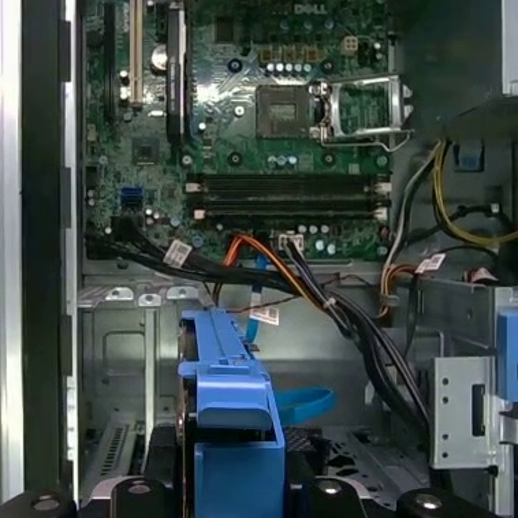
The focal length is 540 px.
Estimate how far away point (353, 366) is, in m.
0.45
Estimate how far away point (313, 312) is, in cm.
45.4
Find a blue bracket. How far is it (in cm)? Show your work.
Position in the image: (239, 443)
Edge pixels: (199, 438), (282, 431)
Apparent size = √((282 − 199)² + (438 − 431)²) = 83 px
Physical size ≈ 2.0 cm
Distance = focal length × physical size ÷ apparent size = 540 × 2.0 ÷ 83 = 13.0 cm
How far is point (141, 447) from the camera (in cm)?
39.7
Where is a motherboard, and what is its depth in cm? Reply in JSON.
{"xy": [242, 97], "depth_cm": 43.4}
